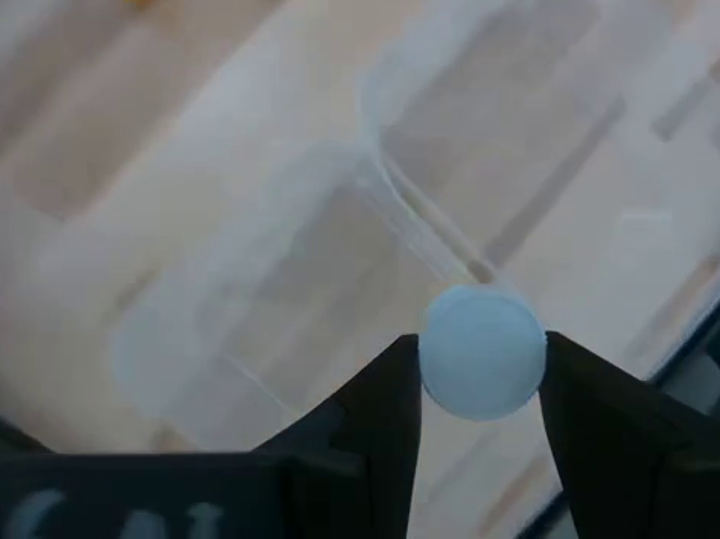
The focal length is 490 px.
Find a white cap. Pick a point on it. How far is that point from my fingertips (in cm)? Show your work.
Where the fingertips would meet: pixel (477, 356), depth ≈ 11.0 cm
White cap: pixel (483, 334), depth ≈ 9.8 cm
Ahead = object depth − fingertip depth = 9.8 − 11.0 = -1.2 cm
Right of the fingertips ≈ 0.0 cm
Down from the fingertips ≈ -0.6 cm
Straight-line distance = √(ahead² + right² + down²) = √((-1.2)² + 0.0² + (-0.6)²) = 1.3 cm
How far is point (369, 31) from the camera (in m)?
0.270
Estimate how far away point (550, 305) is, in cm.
31.4
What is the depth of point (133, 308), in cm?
26.3
